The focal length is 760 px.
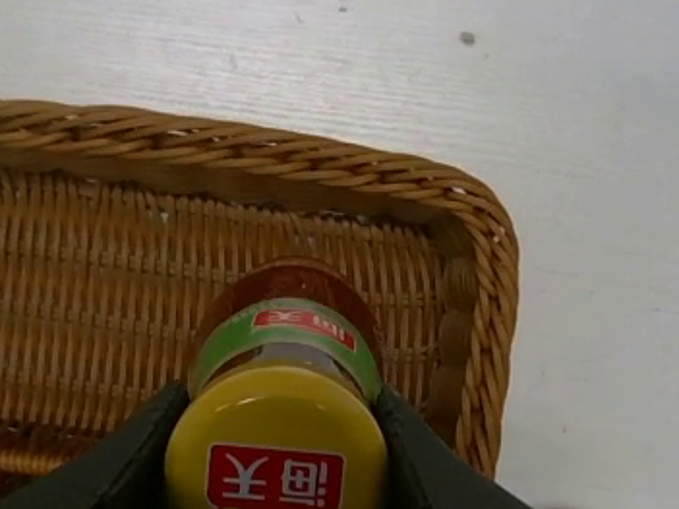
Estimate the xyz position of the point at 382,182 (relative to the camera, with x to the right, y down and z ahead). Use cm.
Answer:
(1.5, -2.6, 28.1)

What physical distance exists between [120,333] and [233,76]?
0.396ft

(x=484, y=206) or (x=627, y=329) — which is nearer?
(x=484, y=206)

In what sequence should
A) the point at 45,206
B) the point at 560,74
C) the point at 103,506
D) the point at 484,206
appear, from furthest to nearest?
the point at 560,74 → the point at 45,206 → the point at 484,206 → the point at 103,506

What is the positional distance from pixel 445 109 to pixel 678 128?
10.6 centimetres

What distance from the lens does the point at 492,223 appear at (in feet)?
0.919

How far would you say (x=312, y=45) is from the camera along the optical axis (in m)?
0.334

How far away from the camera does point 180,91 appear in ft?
1.081

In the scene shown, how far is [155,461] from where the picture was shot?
0.108 m

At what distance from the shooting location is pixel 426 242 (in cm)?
32.7

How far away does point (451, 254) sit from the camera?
313 millimetres

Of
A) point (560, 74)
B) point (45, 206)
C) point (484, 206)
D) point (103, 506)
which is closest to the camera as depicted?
point (103, 506)

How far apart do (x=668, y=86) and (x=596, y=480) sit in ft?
0.595

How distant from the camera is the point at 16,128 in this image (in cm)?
26.8

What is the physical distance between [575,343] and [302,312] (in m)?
0.227

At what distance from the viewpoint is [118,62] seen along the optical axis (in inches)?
12.88

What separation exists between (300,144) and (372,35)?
88mm

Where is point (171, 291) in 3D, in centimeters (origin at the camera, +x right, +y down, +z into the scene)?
(-7.2, 1.6, 32.3)

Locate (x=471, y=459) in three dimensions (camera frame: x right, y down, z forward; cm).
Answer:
(5.0, 7.8, 28.2)

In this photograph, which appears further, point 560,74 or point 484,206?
point 560,74

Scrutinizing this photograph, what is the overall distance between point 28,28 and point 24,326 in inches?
4.97

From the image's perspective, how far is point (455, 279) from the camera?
31.2 cm
